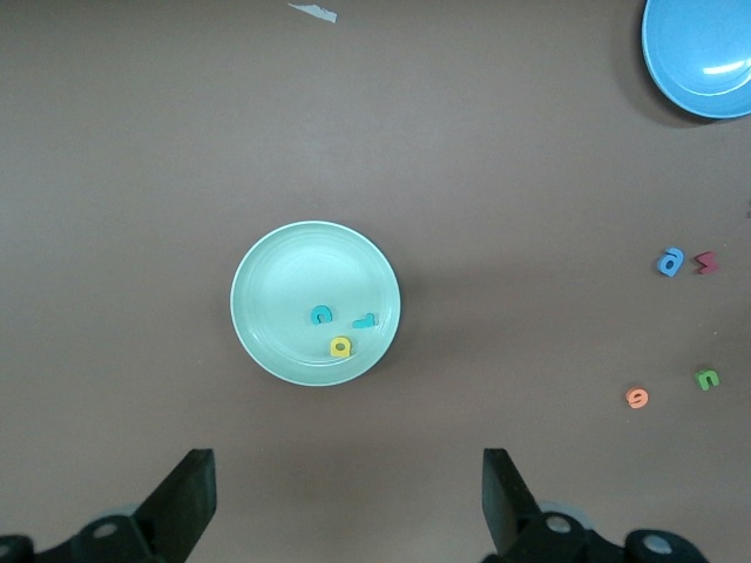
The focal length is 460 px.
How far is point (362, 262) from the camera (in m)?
0.542
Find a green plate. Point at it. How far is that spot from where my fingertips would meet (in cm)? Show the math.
Where the fingertips would meet: pixel (350, 458), depth ≈ 16.4 cm
Green plate: pixel (309, 264), depth ≈ 54.3 cm
Forward = object depth - fingertip depth = 54.3 - 16.4 = 37.9 cm
Right of the fingertips ≈ -7.3 cm
Down from the fingertips ≈ -8.9 cm
Straight-line distance = √(forward² + right² + down²) = √(37.9² + (-7.3)² + (-8.9)²) = 39.6 cm
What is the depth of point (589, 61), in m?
0.514
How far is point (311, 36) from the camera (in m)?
0.501
